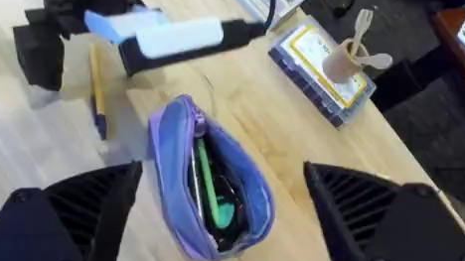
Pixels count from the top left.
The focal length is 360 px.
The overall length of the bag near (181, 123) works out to 20.7 centimetres.
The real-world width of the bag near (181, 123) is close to 12.0 centimetres.
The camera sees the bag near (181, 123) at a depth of 43.3 centimetres.
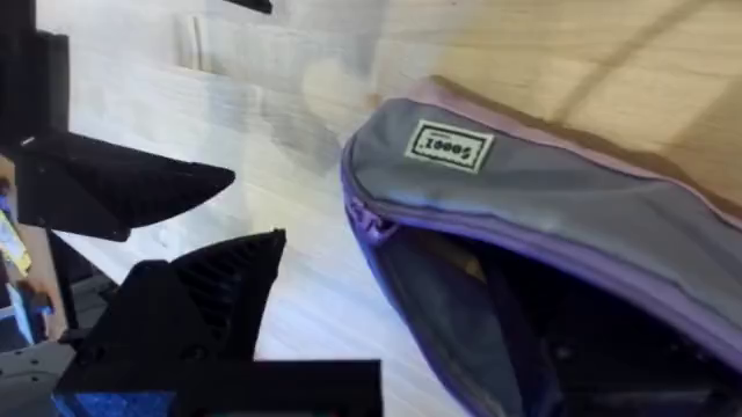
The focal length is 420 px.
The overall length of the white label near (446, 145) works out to 3.7 centimetres.
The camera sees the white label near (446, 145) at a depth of 20.3 centimetres.
